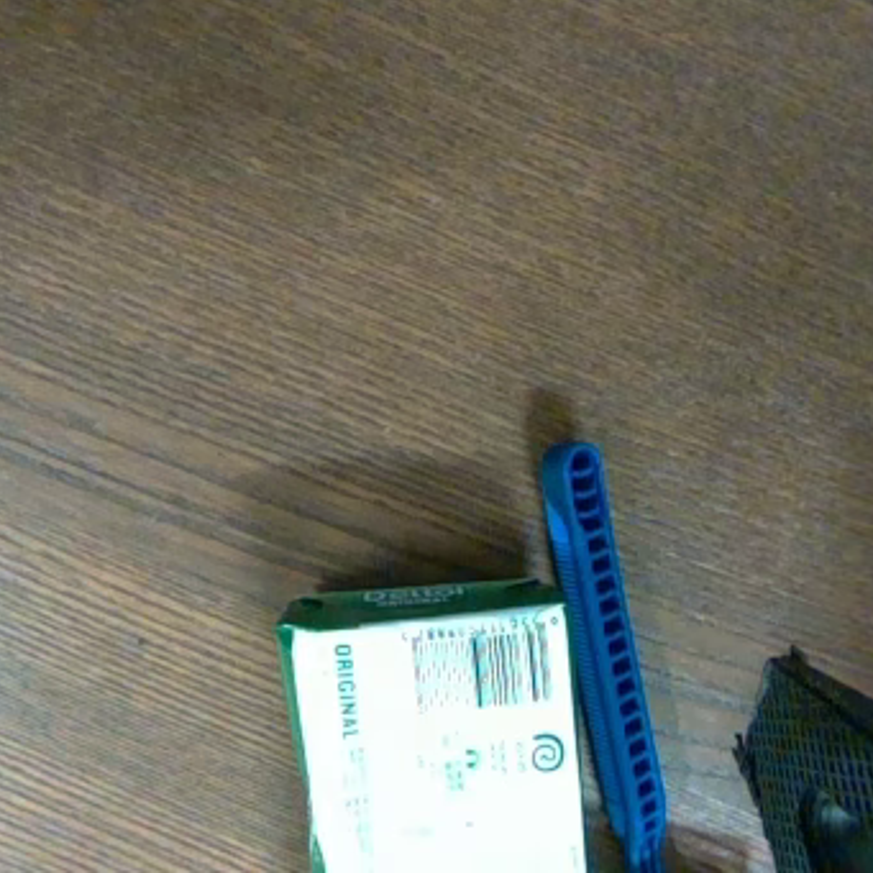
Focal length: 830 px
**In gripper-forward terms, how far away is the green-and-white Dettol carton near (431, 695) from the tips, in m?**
0.045 metres.

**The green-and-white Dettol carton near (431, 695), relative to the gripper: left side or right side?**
Right.

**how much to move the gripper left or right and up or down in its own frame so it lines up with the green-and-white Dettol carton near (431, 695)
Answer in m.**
0.015 metres to the right, then 0.043 metres down.

